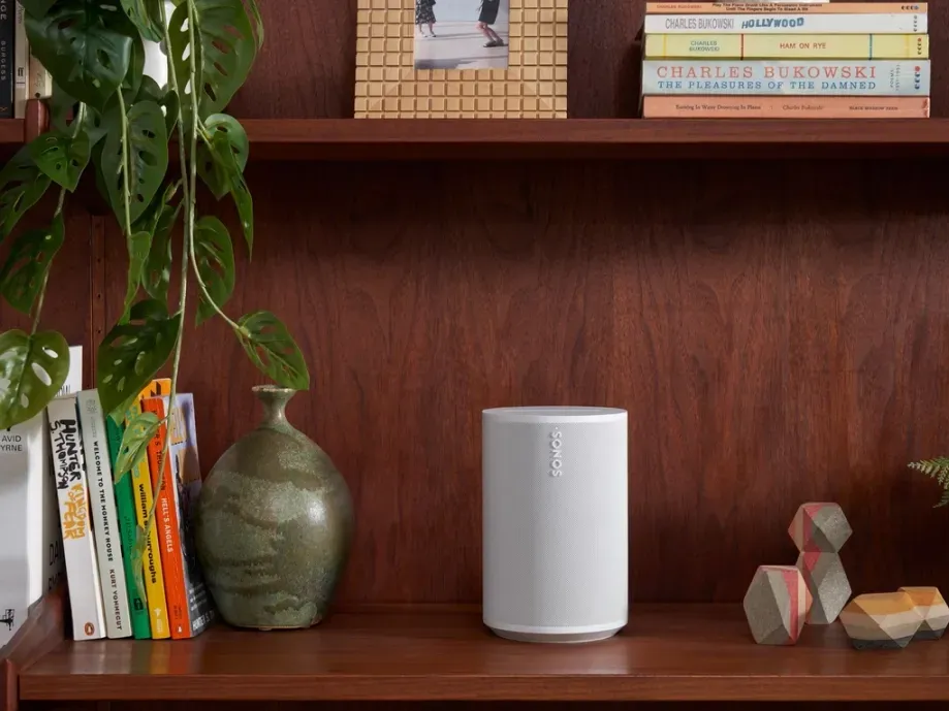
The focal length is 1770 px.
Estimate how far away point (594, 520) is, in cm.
142.4
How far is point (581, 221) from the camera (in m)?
1.584
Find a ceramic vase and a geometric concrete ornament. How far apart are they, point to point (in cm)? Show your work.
Ceramic vase: at (275, 524), depth ≈ 143.8 cm
Geometric concrete ornament: at (822, 556), depth ≈ 148.0 cm
Difference across the image ≈ 45.2 cm
Depth difference = 148.0 - 143.8 = 4.2 cm
Total distance = √(difference across the image² + depth difference²) = √(45.2² + 4.2²) = 45.4 cm
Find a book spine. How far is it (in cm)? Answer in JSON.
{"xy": [785, 78], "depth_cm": 141.9}
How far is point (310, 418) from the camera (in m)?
1.593
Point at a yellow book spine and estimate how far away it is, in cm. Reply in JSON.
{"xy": [786, 46], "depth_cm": 141.9}
